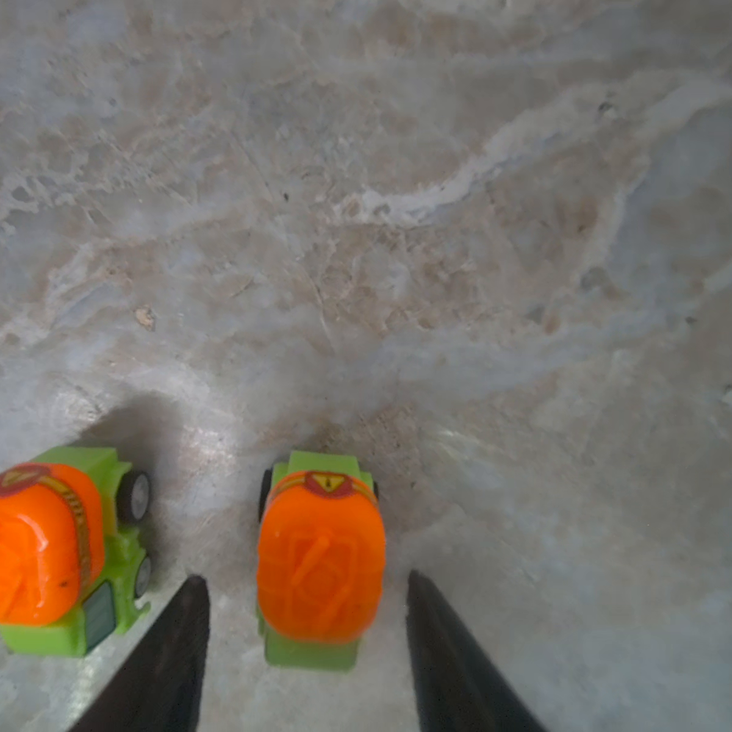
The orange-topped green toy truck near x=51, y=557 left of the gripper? Yes.
